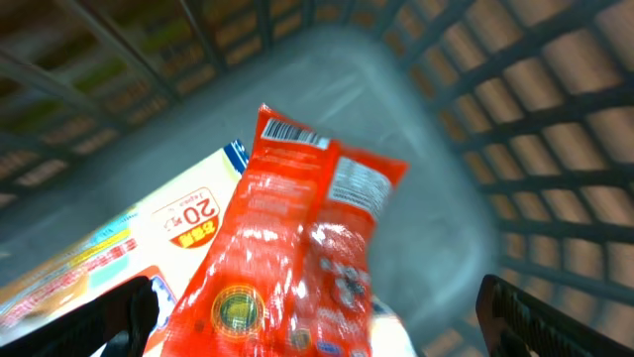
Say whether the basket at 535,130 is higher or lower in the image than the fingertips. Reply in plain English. The basket at 535,130 is higher in the image.
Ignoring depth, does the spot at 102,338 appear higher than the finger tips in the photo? No.
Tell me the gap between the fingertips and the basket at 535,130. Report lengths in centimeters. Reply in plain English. Estimated at 13.8 centimetres.
